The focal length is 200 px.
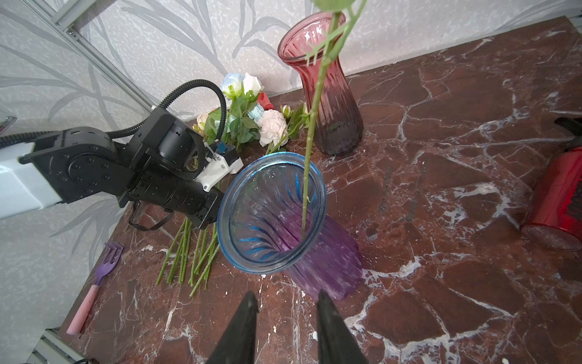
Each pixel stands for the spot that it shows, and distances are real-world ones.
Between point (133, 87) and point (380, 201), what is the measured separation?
922mm

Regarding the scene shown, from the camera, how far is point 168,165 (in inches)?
11.63

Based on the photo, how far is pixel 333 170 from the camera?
42.3 cm

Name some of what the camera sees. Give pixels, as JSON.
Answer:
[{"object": "red container", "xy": [557, 202]}]

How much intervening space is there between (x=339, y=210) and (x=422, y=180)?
0.14 metres

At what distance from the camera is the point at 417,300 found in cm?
27.2

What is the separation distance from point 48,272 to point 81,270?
0.244ft

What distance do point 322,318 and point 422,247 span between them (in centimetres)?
29.4

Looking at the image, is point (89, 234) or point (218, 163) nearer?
point (218, 163)

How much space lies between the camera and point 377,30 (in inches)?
19.18

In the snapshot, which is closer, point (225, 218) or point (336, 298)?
point (225, 218)

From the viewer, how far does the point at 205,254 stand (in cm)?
45.4

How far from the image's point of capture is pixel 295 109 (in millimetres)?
570

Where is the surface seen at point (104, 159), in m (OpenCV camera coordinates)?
(-0.207, -0.027, 0.237)

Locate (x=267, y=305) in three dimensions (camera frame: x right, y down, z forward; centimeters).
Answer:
(-2.7, 19.4, 35.1)

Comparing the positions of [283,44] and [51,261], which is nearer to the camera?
[283,44]

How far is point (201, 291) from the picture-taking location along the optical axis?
0.42 metres

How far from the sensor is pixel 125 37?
62.4 cm
